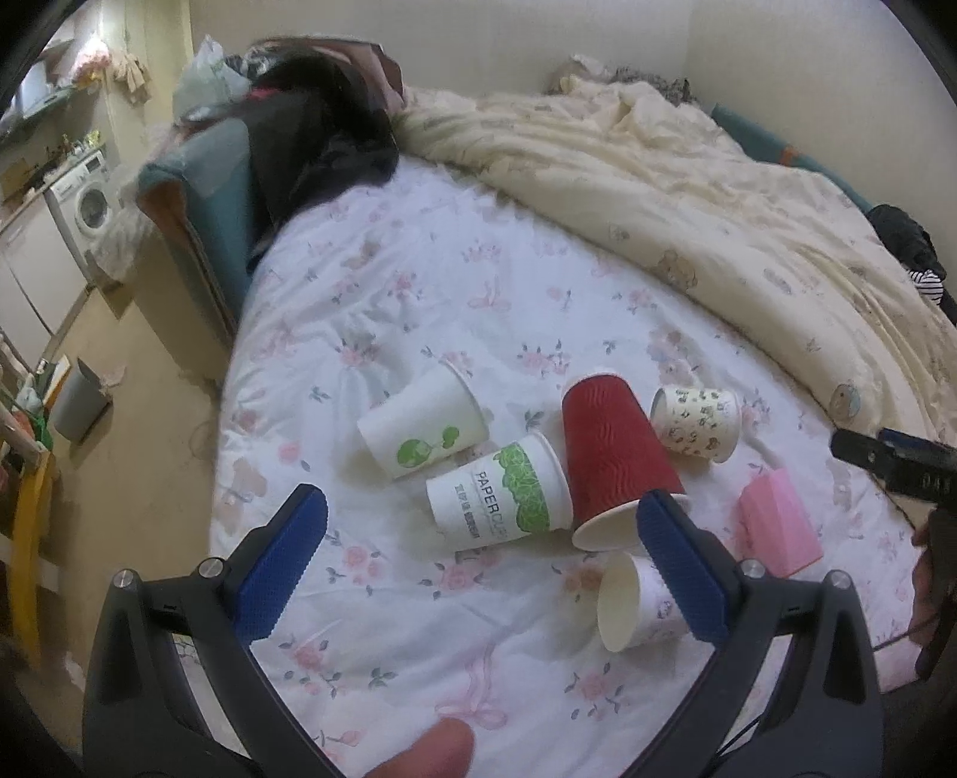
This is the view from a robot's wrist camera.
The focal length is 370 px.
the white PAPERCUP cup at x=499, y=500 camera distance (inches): 8.6
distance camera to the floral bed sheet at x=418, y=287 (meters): 0.415
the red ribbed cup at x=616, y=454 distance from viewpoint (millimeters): 229
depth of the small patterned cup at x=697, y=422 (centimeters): 27.1
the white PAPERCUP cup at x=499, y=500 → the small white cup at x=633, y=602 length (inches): 4.2
